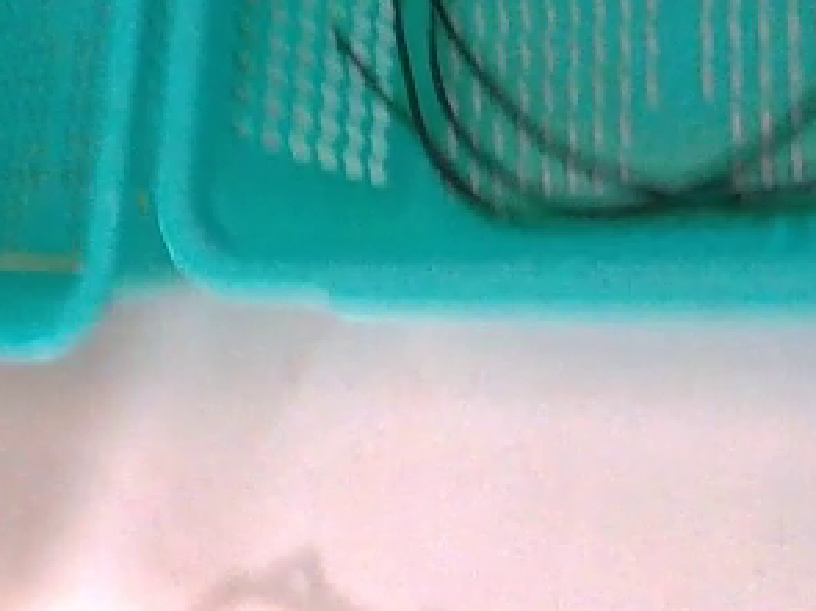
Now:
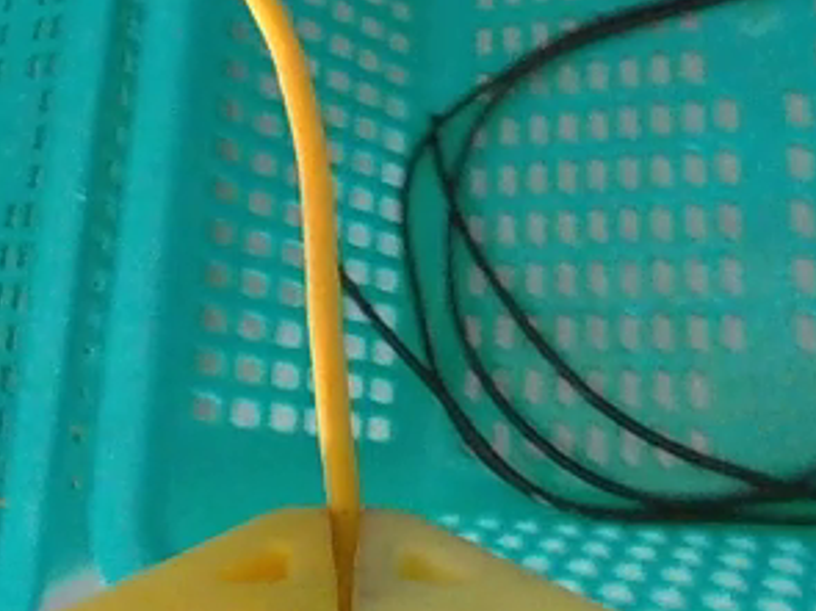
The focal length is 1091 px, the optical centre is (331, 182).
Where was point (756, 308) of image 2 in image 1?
[670, 65]
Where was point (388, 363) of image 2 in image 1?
[386, 127]
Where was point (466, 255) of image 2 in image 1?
[446, 42]
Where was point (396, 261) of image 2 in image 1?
[392, 50]
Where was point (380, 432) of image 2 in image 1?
[379, 180]
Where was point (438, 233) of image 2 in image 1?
[424, 28]
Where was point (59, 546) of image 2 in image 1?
[132, 231]
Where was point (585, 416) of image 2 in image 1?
[537, 158]
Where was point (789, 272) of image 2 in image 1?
[696, 36]
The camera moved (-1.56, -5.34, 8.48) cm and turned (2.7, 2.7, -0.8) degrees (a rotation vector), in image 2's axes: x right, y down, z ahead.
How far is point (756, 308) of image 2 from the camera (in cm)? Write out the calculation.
In image 1: (670, 65)
Lens distortion: small
With the camera's turn undone = (670, 65) rotated by (-2.7, -2.7, 0.8) degrees = (614, 122)
Shift in y = 122 - 308 = -186 px
Pixels from centre = 122 - 182 = -60 px
Depth = (focal length * move down - pixels from centre * move ahead) / shift = (1091 * (-5.34) - (-60) * 8.48) / (-186) = (-5825.94 - (-508.8)) / (-186) = -5317.14 / (-186) = 28.6 cm
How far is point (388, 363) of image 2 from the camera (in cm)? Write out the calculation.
In image 1: (386, 127)
Lens distortion: small
With the camera's turn undone = (386, 127) rotated by (-2.7, -2.7, 0.8) degrees = (335, 179)
Shift in y = 179 - 363 = -184 px
Pixels from centre = 179 - 182 = -3 px
Depth = (focal length * move down - pixels from centre * move ahead) / shift = (1091 * (-5.34) - (-3) * 8.48) / (-184) = (-5825.94 - (-25.44)) / (-184) = -5800.5 / (-184) = 31.5 cm
